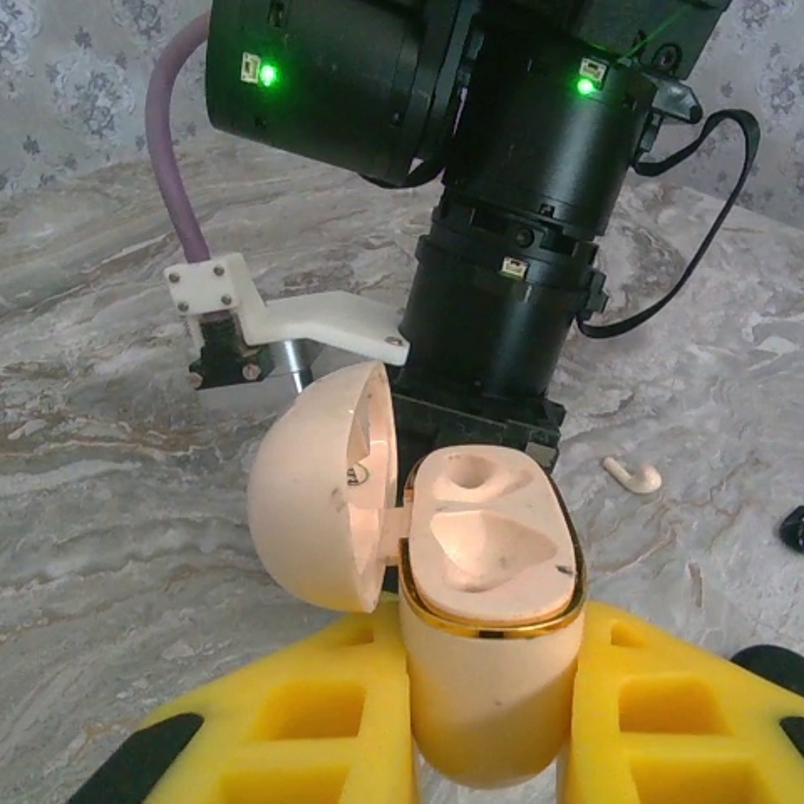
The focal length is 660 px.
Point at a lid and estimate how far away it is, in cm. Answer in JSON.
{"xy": [324, 520], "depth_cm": 6.7}
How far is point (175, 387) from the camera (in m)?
0.342
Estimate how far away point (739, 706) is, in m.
0.064
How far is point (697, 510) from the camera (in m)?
0.340
